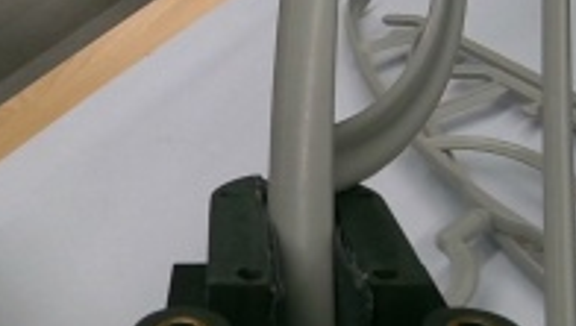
1. Measure the surface at x=151, y=289 to the surface at x=157, y=51, straight line. Reply in plain English.
Going straight from the surface at x=151, y=289 to the surface at x=157, y=51 covers 22.5 centimeters.
2. The surface at x=357, y=80 — depth? Reply in plain English.
Looking through the camera, the surface at x=357, y=80 is about 44.0 centimeters away.
3. Can you see a grey bar?
yes
